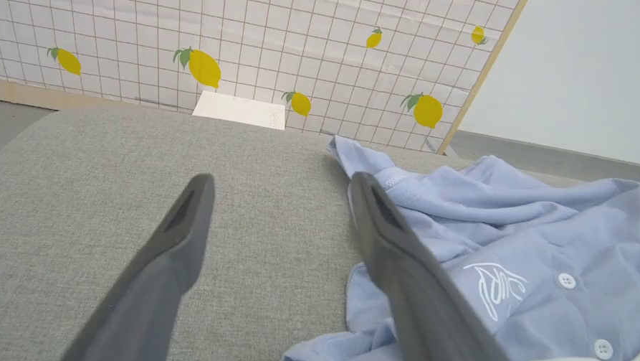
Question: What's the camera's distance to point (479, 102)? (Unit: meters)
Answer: About 1.095 meters.

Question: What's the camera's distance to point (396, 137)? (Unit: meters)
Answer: About 0.948 meters.

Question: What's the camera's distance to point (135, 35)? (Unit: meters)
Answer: About 0.714 meters.

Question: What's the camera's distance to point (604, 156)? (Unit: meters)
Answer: About 1.271 meters.

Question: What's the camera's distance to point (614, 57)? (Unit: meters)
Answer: About 1.049 meters.

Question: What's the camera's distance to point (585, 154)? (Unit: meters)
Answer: About 1.270 meters.

